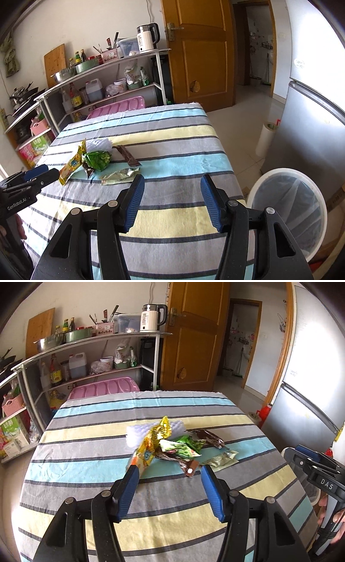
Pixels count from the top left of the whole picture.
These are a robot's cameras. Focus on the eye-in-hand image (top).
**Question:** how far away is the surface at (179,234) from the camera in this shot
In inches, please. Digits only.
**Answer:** 5.7

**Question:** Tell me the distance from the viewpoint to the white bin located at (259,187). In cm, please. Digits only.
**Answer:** 21.9

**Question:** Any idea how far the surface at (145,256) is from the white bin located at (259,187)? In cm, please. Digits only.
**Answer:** 23.9

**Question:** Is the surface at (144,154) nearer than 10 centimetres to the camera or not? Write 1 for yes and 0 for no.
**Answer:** 0

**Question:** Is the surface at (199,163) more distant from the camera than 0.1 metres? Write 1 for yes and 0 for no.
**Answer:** 1

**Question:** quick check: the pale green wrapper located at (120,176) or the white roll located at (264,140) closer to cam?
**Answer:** pale green wrapper

